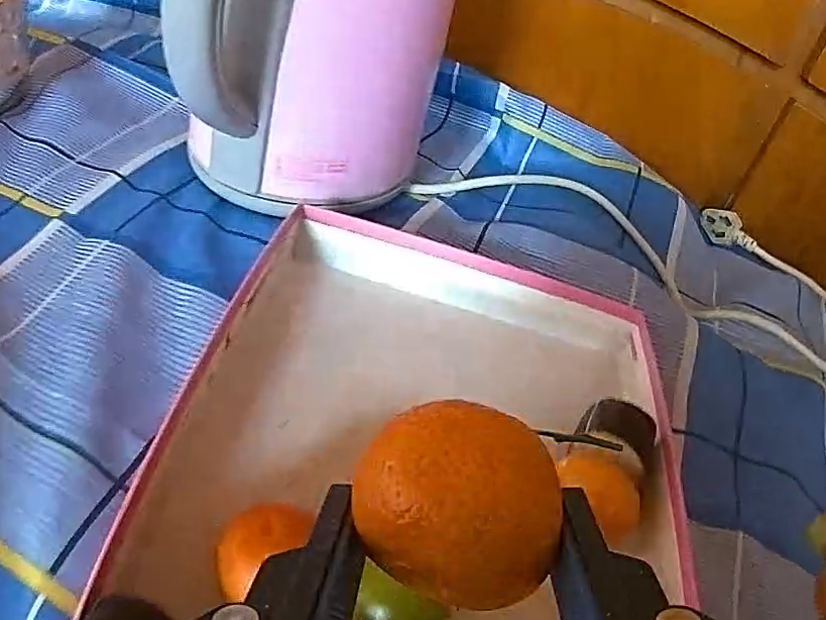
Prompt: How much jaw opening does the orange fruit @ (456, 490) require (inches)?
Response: approx. 1.4in

